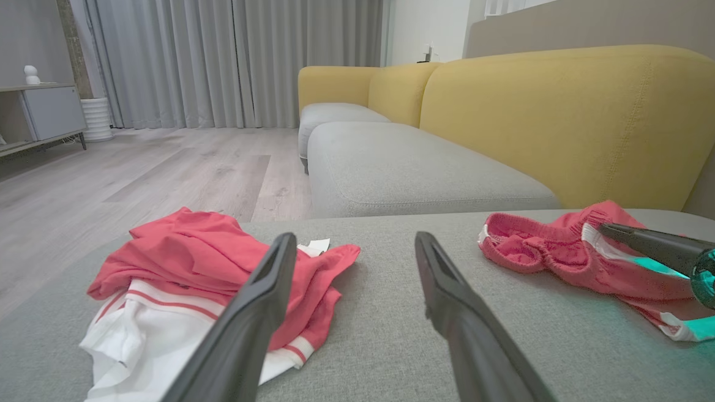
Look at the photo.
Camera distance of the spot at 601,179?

around 67.9 cm

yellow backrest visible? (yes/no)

yes

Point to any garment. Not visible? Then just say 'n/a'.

550,257

